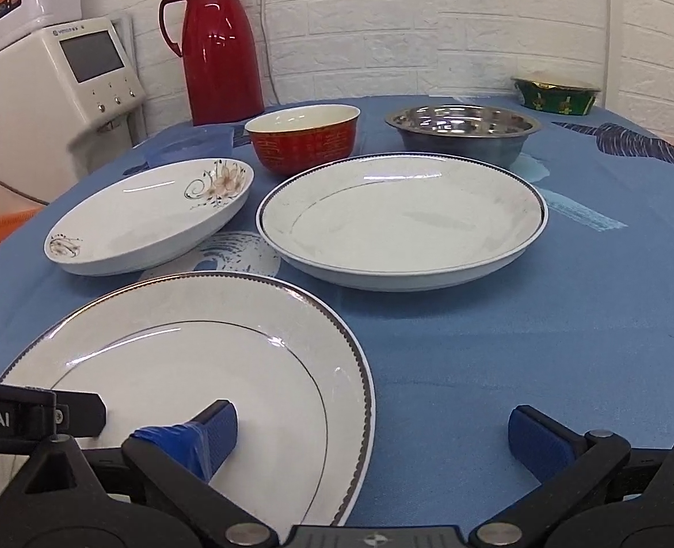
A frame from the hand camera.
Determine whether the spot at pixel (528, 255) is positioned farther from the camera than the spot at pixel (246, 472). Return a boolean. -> True
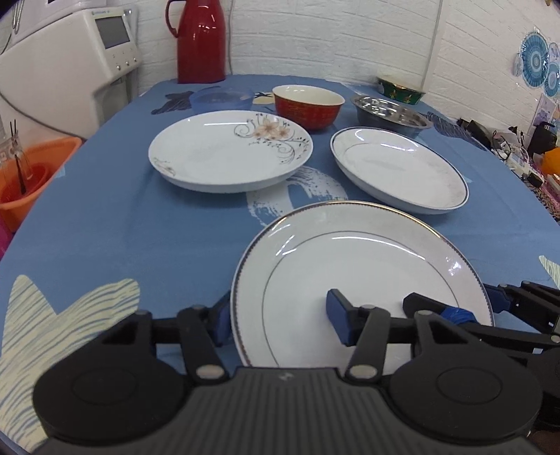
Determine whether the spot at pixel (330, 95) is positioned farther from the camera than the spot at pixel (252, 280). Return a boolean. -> True
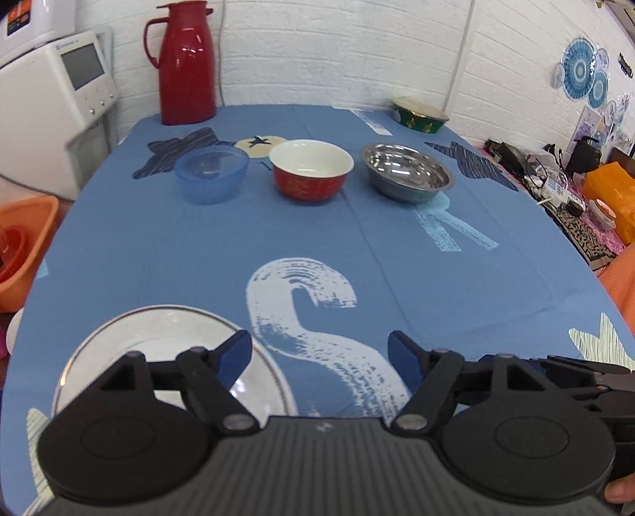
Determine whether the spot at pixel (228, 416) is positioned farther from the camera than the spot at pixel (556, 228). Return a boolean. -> False
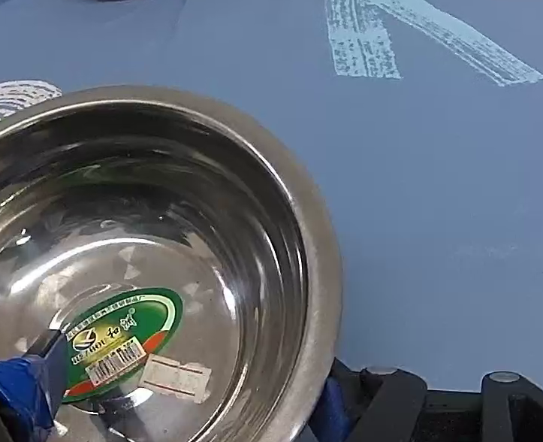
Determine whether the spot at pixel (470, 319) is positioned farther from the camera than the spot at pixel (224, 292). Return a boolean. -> True
